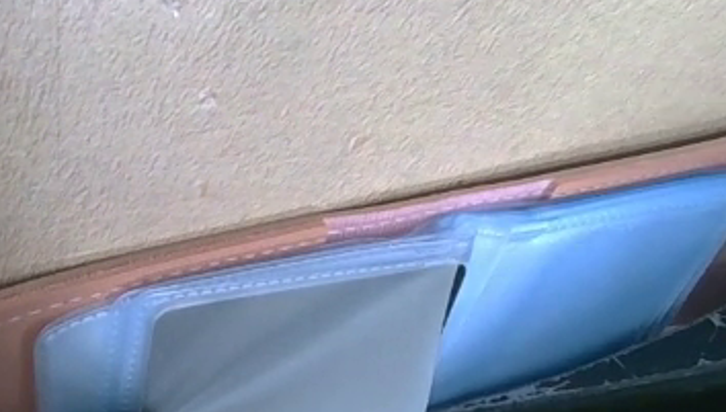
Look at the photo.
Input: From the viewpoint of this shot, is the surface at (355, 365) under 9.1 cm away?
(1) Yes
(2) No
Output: 2
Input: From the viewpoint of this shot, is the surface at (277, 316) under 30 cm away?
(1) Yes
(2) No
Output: 1
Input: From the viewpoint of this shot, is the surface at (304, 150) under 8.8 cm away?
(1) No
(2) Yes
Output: 1
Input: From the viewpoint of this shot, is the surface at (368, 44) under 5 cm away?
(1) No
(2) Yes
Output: 1
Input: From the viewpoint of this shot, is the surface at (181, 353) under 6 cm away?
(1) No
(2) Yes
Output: 1
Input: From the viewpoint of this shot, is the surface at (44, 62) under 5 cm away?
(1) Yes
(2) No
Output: 2
